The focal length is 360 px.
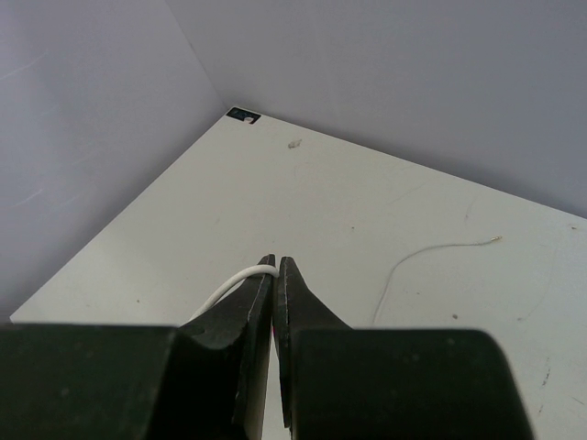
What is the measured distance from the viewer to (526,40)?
0.38m

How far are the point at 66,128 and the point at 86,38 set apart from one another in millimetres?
177

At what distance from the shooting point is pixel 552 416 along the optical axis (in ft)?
1.24

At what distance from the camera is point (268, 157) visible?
30.52 inches

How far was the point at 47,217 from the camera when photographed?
2.464 ft

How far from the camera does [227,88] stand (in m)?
0.89

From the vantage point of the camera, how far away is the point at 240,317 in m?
0.08

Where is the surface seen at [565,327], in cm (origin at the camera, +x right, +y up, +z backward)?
(32.0, -12.1, -41.9)

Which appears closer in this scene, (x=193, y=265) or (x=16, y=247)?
(x=193, y=265)

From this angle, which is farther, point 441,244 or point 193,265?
point 193,265

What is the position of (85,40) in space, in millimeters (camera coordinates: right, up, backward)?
(-397, 353, -678)

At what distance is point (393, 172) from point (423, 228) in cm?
13.2

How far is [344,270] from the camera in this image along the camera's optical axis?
0.56m

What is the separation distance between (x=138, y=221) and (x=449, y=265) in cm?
63.4

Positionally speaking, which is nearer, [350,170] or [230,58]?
[350,170]

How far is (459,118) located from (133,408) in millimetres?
576

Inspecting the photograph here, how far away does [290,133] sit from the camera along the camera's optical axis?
2.616 ft
